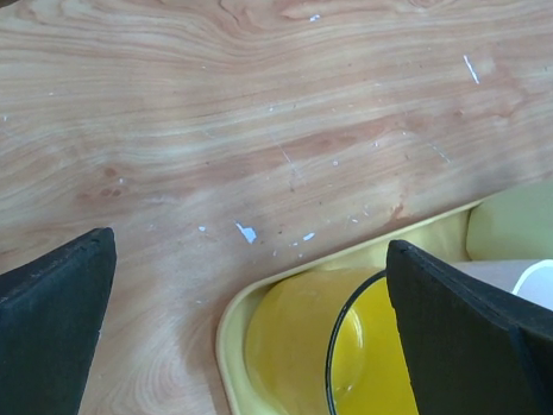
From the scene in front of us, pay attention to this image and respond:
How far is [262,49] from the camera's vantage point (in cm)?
29.3

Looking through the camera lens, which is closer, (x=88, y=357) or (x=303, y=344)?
(x=88, y=357)

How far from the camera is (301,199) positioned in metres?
0.293

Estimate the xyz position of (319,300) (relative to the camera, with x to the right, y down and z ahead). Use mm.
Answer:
(19, 41, 212)

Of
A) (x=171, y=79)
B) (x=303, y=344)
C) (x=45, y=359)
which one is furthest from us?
(x=171, y=79)

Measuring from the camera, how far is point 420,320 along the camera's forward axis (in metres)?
0.120

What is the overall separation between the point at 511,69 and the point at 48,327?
43.8 centimetres

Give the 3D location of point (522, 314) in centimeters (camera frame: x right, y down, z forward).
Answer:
(4.5, 2.0, 8.9)

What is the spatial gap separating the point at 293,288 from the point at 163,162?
0.098 metres

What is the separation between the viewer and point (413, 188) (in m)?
0.340

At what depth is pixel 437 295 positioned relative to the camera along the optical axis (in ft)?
0.361

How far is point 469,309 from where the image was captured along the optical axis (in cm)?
9.4

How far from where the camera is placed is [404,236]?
326mm

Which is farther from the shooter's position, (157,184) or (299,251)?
(299,251)

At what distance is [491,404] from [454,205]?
0.291 m

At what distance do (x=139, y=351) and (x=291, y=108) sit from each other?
17.0cm

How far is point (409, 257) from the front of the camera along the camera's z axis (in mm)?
130

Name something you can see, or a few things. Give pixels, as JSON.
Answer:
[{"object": "yellow cup", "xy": [339, 373]}]
